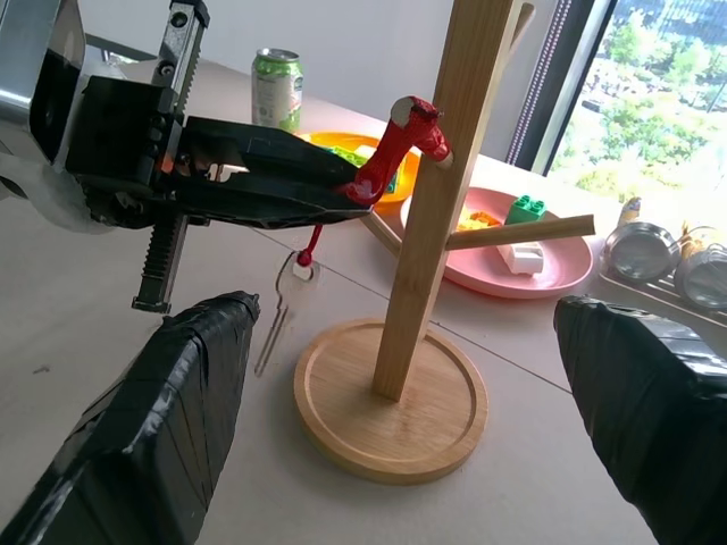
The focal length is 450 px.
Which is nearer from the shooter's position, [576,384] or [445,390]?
[576,384]

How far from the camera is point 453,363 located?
0.313 m

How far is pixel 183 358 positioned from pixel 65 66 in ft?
0.370

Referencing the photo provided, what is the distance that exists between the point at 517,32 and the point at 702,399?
17.4cm

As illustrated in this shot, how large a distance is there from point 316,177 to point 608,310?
0.370 feet

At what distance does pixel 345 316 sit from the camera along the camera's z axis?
1.151 feet

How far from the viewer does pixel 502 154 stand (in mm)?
809

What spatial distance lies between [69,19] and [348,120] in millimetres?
606

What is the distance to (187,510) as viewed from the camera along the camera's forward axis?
0.066 metres

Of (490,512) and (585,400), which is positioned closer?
(585,400)

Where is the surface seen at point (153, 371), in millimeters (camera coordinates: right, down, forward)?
(-30, 14, 64)

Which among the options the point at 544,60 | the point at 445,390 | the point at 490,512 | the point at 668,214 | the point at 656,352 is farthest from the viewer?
the point at 544,60

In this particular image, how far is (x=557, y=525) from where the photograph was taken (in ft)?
0.784

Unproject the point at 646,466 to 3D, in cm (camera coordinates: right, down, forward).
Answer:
(4.5, 3.0, 6.8)

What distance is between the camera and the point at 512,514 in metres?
0.242

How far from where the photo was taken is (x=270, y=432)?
0.861 ft

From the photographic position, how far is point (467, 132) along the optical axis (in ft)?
0.613

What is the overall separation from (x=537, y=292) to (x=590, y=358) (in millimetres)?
316

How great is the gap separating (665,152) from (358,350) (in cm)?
99.6

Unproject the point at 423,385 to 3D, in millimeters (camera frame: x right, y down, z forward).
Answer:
(43, 74, 295)

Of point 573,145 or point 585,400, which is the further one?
point 573,145

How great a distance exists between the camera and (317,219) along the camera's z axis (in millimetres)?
174

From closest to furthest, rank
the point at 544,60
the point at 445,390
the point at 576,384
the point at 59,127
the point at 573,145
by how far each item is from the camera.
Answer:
the point at 576,384, the point at 59,127, the point at 445,390, the point at 544,60, the point at 573,145
